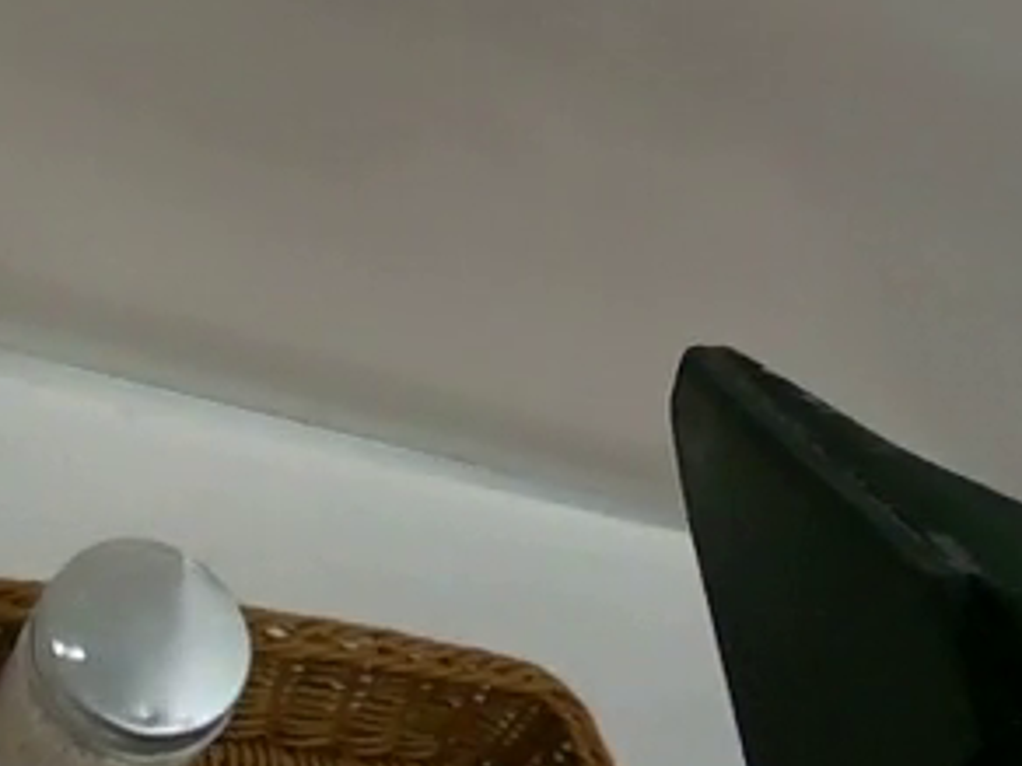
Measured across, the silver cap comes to 0.06 meters.
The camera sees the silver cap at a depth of 0.35 meters.
